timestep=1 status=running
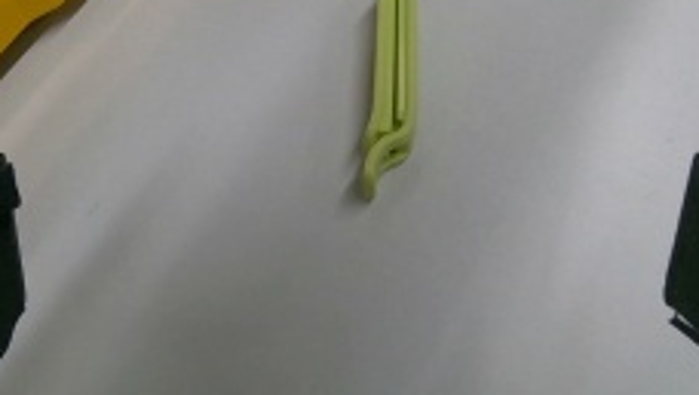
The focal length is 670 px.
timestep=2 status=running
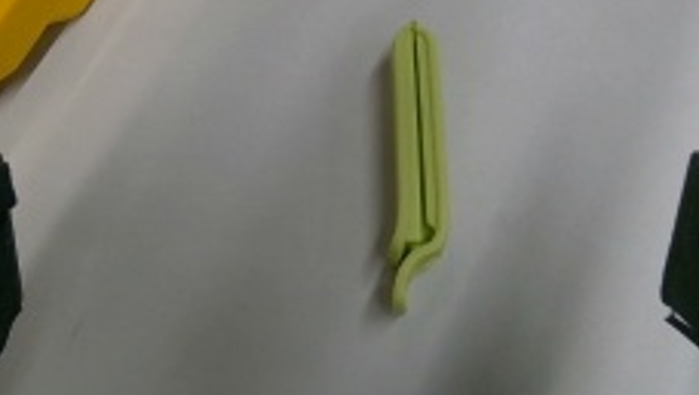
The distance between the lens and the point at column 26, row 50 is 0.16 meters.
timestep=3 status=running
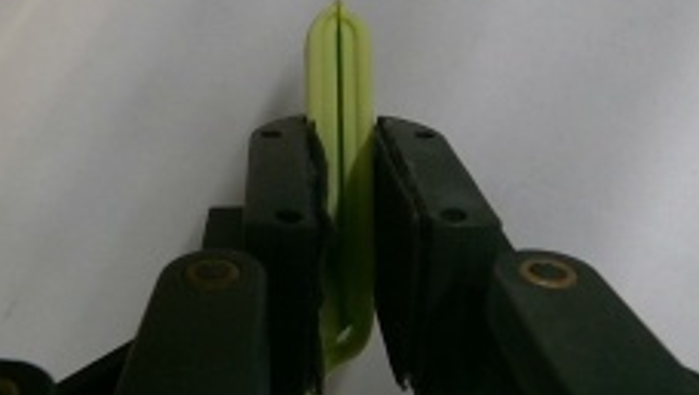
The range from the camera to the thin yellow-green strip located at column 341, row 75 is 0.10 meters.
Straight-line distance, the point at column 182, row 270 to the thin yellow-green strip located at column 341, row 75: 0.04 meters.
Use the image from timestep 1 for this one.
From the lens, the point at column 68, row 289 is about 0.16 meters away.
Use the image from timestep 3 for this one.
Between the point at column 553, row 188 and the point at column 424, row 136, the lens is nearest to the point at column 424, row 136.
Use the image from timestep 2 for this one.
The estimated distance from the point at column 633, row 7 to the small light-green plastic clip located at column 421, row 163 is 0.07 meters.
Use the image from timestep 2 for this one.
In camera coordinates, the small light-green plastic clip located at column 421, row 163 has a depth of 0.15 meters.
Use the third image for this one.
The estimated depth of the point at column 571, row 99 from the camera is 0.14 meters.
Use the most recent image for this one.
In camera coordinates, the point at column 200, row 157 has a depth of 0.13 meters.
